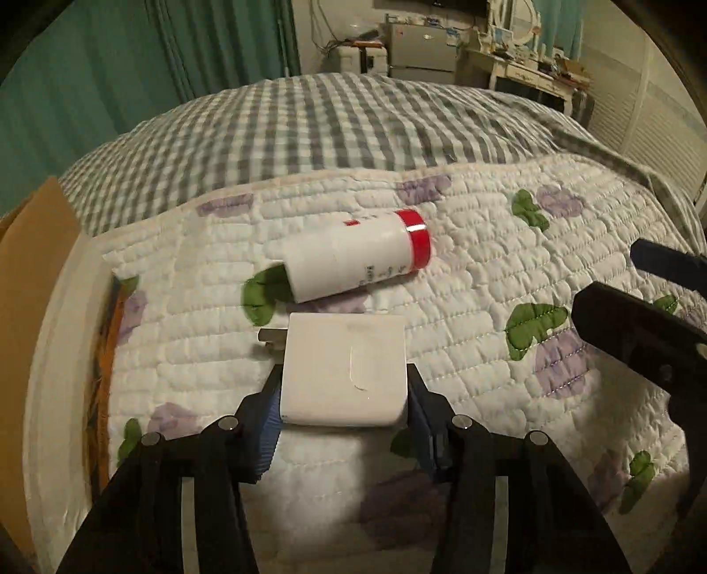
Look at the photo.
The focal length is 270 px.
Question: What is the distance between the camera and the surface at <271, 107>? Measure in centimeters. Digits only.
Answer: 21.7

Question: Give the pixel coordinates of a red cap.
Answer: <419, 240>

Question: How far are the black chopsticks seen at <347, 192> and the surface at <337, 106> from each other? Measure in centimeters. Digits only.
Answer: not in frame

